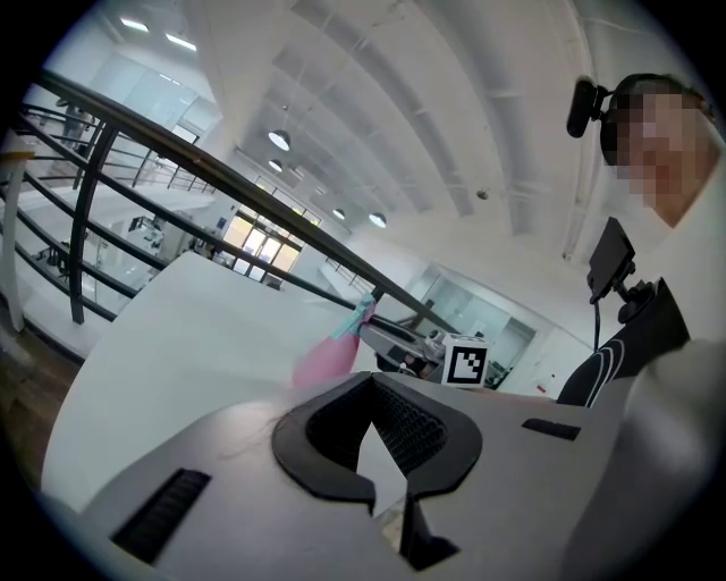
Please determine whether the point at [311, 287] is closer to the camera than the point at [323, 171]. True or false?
True.
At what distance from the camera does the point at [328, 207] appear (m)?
7.03
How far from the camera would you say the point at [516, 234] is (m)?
3.23
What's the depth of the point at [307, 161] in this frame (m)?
5.59
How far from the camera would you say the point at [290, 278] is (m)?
0.73
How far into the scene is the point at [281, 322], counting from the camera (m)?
0.45
